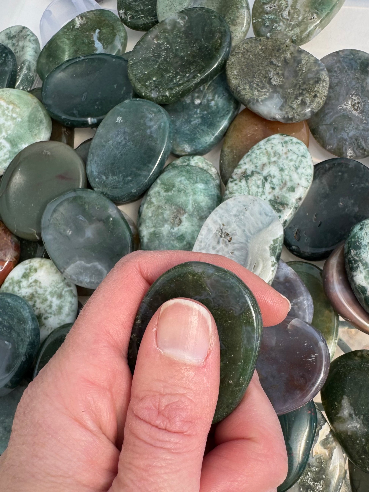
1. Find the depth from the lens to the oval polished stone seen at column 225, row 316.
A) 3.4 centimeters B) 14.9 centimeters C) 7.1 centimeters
B
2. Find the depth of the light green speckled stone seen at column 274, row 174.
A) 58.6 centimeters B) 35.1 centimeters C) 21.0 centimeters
C
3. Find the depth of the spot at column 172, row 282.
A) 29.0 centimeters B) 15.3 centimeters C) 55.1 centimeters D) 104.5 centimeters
B
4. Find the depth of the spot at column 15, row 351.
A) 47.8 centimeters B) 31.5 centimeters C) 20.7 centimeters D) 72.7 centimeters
C
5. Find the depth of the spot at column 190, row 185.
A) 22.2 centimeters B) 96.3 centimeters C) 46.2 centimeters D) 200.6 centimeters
A
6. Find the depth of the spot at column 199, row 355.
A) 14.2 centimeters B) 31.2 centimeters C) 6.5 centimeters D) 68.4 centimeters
A
